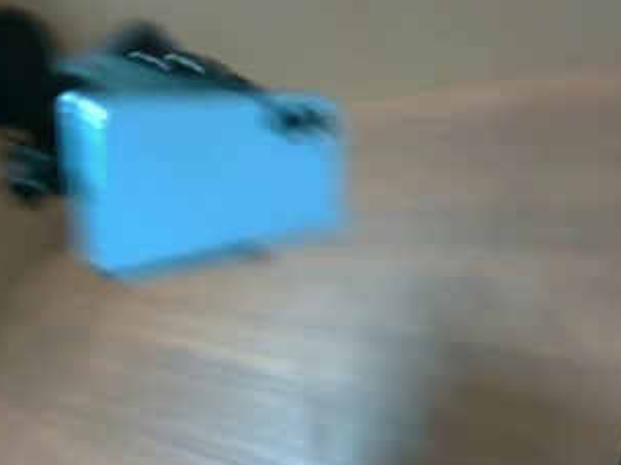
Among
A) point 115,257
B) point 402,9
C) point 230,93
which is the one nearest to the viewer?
point 115,257

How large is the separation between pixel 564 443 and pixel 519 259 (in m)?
0.160

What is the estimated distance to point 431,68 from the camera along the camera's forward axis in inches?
29.67

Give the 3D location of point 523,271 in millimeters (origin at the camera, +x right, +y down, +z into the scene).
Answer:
(162, 30, 511)

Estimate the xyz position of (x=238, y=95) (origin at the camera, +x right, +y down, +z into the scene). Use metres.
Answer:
(-0.031, -0.059, 0.286)

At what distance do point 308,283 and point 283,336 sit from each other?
0.205ft

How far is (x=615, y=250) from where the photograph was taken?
0.480m

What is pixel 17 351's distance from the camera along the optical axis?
0.835 metres

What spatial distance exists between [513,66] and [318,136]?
453mm

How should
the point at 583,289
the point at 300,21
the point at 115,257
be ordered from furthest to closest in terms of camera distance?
the point at 300,21, the point at 583,289, the point at 115,257

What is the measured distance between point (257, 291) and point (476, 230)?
22.5 cm

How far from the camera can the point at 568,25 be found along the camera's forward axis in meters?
0.629

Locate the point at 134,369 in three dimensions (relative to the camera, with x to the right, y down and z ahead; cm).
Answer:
(-18.0, 14.0, 67.8)

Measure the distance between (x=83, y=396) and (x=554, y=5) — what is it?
0.609 meters

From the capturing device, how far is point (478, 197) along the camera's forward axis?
0.597 m

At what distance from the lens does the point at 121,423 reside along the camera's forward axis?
628mm

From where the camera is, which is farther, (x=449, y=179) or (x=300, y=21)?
(x=300, y=21)

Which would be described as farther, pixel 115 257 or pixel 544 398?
pixel 544 398

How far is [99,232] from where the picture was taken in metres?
0.255

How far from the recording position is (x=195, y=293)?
0.719 meters

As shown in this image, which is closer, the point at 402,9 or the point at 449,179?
the point at 449,179

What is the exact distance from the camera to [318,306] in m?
0.602

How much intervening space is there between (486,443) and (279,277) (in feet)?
0.953
